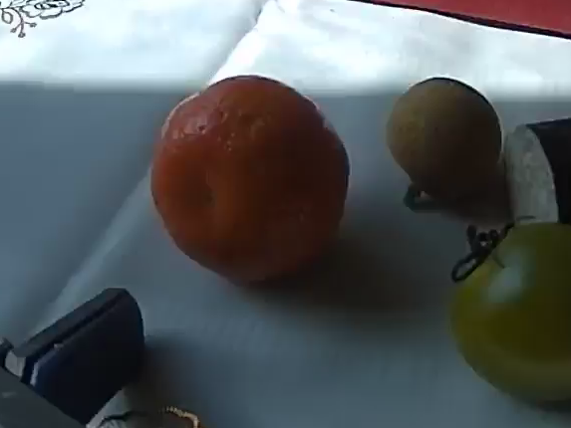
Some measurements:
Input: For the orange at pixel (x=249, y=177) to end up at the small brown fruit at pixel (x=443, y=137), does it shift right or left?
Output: right
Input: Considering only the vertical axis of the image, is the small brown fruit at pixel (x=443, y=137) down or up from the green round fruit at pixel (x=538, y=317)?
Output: up
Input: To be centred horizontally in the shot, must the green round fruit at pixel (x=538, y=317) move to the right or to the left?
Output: left
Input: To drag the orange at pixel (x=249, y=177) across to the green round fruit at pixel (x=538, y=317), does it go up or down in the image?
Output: down
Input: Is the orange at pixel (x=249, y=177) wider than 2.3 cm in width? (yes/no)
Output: Yes.
